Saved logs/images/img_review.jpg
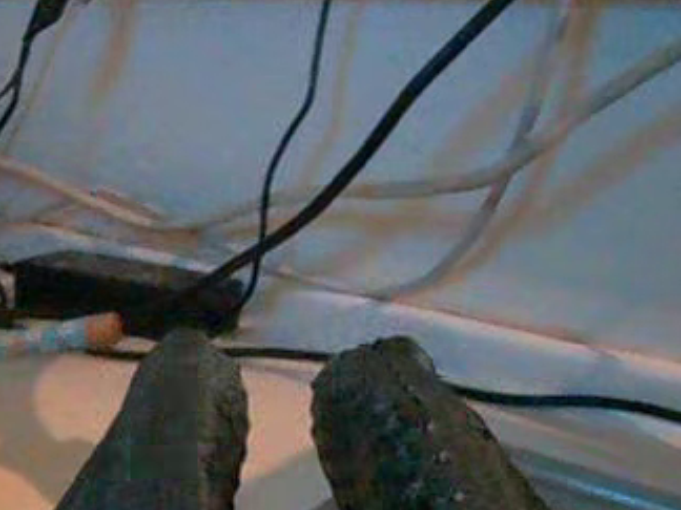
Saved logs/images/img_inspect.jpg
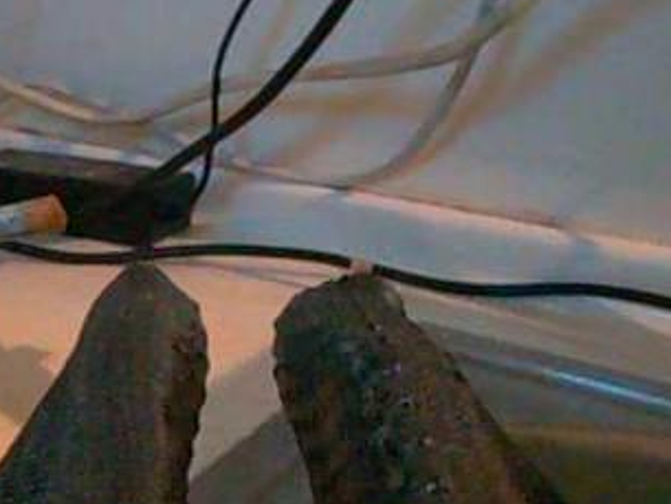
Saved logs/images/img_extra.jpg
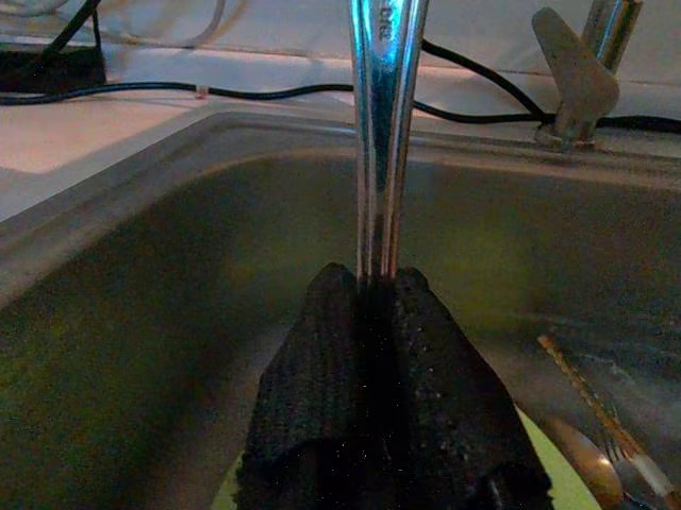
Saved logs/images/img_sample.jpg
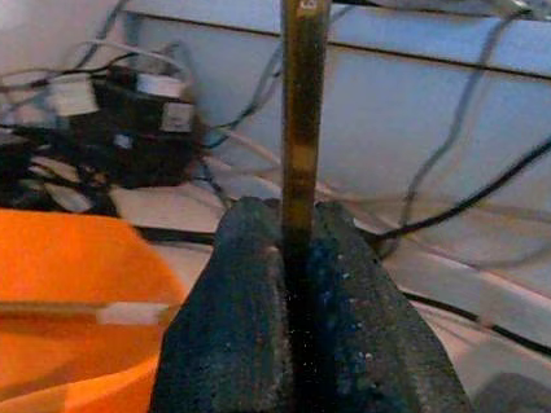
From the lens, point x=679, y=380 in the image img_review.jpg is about 39.5 cm away.
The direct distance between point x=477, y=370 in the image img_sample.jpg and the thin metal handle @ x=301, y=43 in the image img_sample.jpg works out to 35.1 cm.
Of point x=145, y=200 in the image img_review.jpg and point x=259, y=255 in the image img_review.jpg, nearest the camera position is point x=259, y=255 in the image img_review.jpg.
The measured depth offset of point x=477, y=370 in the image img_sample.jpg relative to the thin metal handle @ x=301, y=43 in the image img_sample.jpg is 29.5 cm.
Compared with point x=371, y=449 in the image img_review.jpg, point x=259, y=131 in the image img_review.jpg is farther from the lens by 39.3 cm.
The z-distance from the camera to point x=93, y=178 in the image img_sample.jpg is 53.0 cm.
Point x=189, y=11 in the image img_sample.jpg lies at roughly 65.0 cm from the camera.
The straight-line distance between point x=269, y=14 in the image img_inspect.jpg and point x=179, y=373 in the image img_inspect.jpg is 37.5 cm.
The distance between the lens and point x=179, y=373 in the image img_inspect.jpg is 8.2 cm.
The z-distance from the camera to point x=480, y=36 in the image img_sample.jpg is 40.6 cm.
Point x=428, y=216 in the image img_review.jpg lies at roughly 43.9 cm from the camera.
